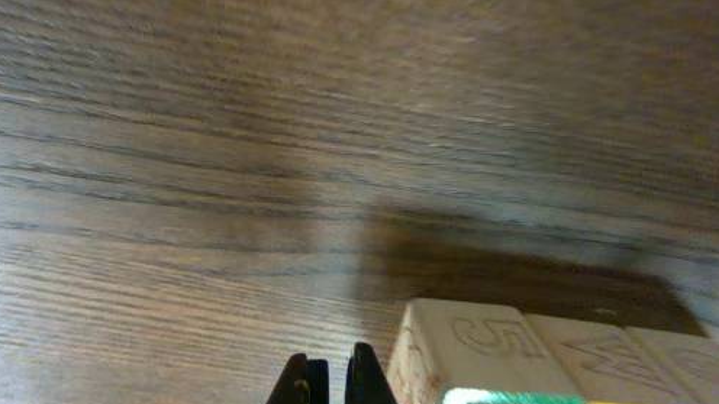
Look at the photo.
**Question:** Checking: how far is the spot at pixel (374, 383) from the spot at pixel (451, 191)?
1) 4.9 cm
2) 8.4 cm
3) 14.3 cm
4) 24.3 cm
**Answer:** 1

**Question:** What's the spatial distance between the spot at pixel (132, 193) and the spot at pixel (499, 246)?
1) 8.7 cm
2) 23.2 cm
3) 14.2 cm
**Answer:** 1

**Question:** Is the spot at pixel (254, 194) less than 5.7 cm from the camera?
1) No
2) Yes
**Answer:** 1

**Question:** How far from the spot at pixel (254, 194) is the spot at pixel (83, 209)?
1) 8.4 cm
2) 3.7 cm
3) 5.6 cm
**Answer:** 2

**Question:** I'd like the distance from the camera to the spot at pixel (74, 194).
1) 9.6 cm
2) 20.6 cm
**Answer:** 1

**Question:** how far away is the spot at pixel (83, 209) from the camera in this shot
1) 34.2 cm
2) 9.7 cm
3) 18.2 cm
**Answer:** 2

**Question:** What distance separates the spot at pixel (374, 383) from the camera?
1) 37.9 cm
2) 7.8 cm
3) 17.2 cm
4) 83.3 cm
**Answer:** 2

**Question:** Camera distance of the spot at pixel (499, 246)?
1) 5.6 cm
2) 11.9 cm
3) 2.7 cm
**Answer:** 2

